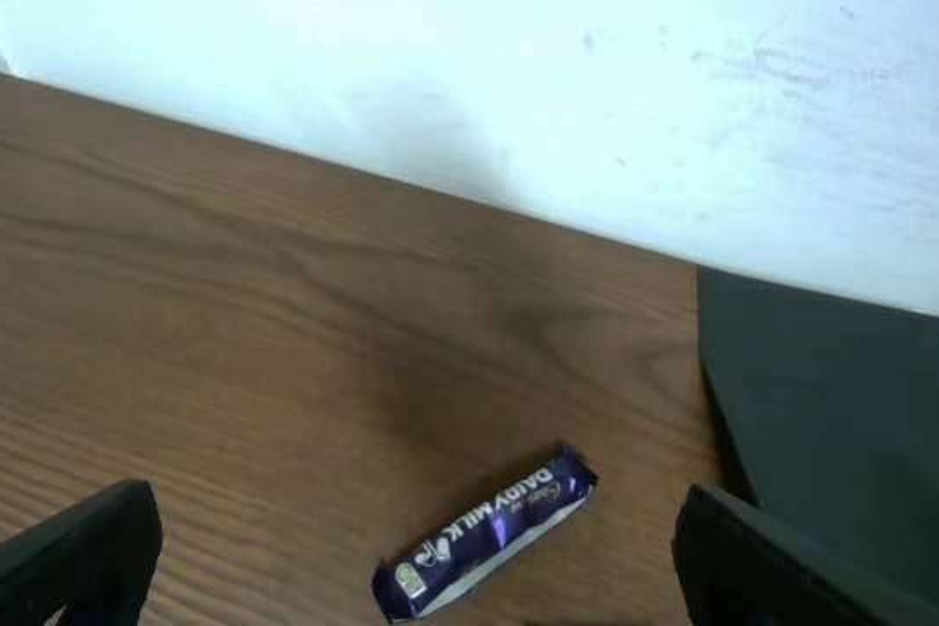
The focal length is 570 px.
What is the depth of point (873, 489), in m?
0.367
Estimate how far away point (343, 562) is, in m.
0.332
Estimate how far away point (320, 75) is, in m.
0.443
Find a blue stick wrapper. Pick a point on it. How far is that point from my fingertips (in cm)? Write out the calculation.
Where the fingertips would meet: pixel (407, 513), depth ≈ 9.5 cm
Blue stick wrapper: pixel (421, 581), depth ≈ 30.5 cm
Ahead = object depth - fingertip depth = 30.5 - 9.5 = 21.0 cm
Right of the fingertips ≈ 0.5 cm
Down from the fingertips ≈ 11.1 cm
Distance = √(ahead² + right² + down²) = √(21.0² + 0.5² + 11.1²) = 23.8 cm
